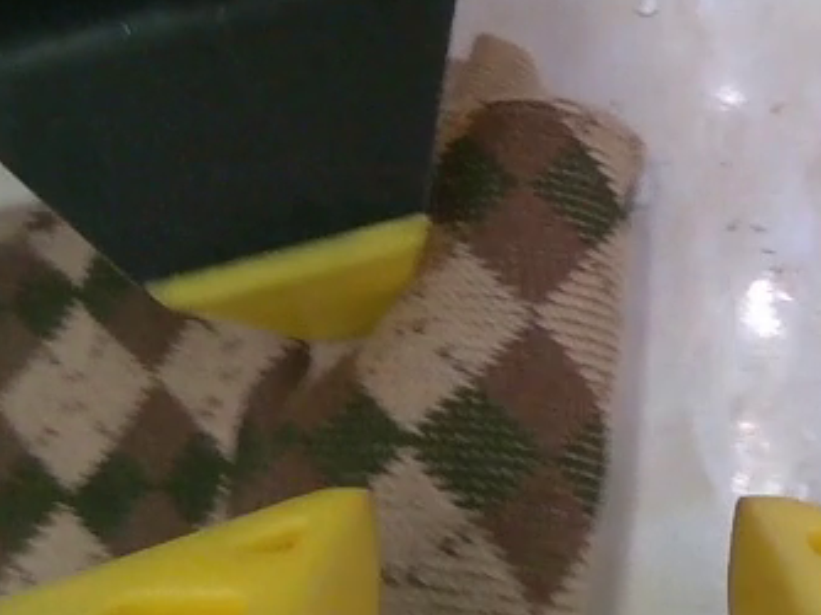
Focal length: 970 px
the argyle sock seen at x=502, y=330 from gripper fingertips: 35 millimeters
